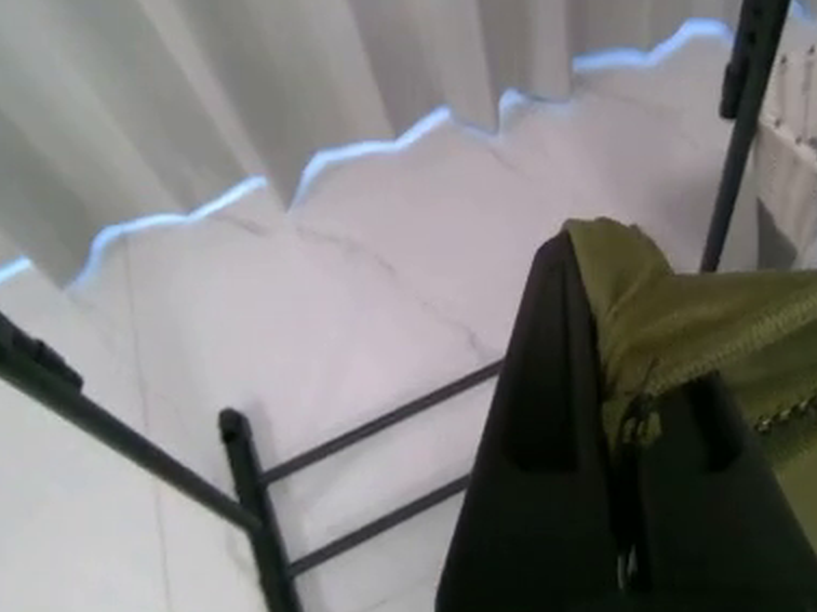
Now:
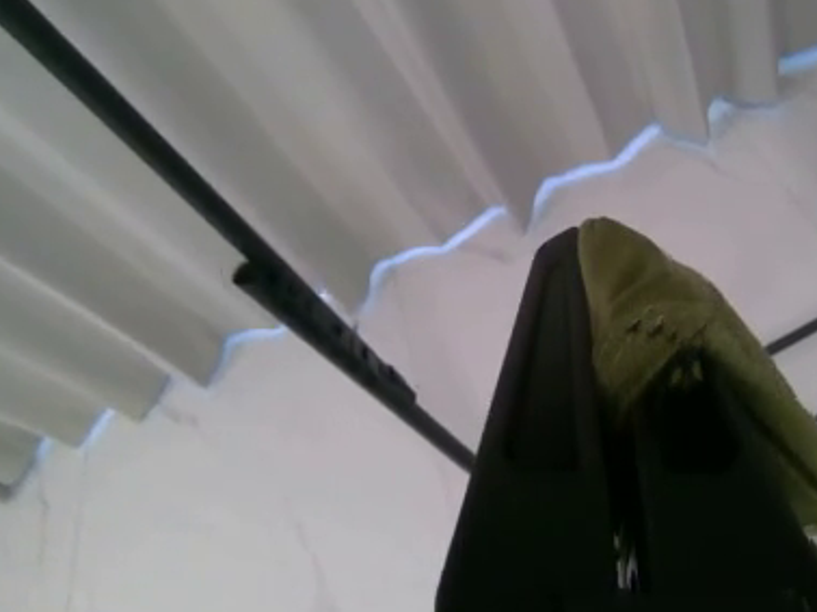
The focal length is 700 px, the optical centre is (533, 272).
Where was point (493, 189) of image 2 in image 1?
[254, 158]
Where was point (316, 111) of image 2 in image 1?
[20, 30]
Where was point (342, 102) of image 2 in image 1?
[57, 25]
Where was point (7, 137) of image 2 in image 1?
out of view
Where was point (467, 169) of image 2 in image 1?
[223, 129]
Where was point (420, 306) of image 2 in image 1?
[154, 283]
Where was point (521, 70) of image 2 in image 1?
[293, 23]
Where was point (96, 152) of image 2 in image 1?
out of view
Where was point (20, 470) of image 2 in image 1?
out of view
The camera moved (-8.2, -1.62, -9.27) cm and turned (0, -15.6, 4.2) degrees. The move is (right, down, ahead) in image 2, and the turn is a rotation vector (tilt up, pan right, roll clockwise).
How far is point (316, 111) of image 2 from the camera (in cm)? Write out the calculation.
Same point in image 1: (20, 30)
Lens distortion: too large to triangulate
Depth by eye: about 124.0 cm
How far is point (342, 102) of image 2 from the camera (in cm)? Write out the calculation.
Same point in image 1: (57, 25)
Lens distortion: too large to triangulate
Depth by eye: about 123.7 cm
